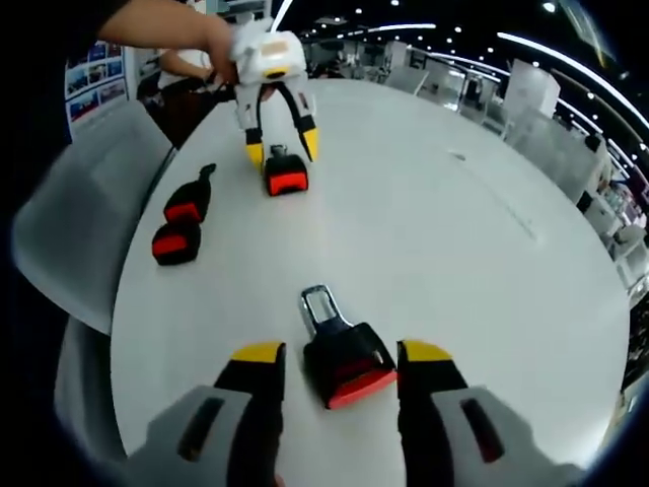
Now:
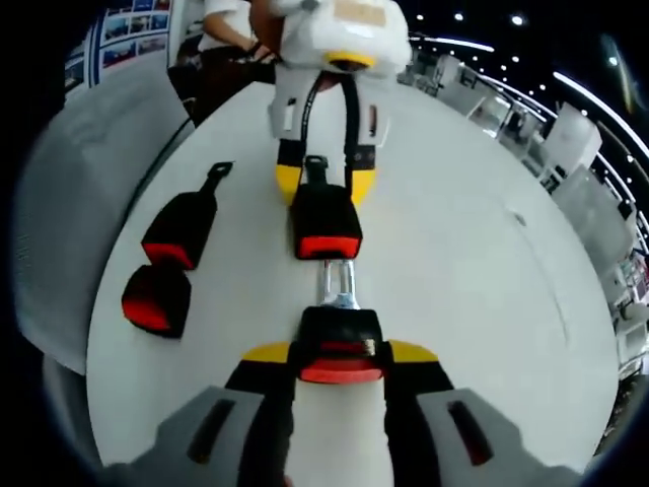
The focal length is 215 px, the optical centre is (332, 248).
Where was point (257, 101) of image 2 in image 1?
[224, 117]
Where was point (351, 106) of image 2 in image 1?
[288, 98]
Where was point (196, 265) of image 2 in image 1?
[203, 219]
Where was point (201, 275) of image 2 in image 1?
[207, 226]
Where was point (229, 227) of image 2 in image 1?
[222, 198]
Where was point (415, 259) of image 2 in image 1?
[356, 189]
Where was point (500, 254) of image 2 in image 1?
[439, 180]
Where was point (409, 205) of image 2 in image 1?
[350, 161]
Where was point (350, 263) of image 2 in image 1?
[307, 197]
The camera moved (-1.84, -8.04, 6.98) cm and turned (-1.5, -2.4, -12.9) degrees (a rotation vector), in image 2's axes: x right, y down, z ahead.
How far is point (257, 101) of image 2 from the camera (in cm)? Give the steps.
Same point in image 1: (224, 117)
Lens distortion: too large to triangulate
Estimated depth: about 42.3 cm
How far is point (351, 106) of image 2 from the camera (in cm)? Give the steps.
Same point in image 1: (288, 98)
Lens distortion: too large to triangulate
Estimated depth: about 14.8 cm
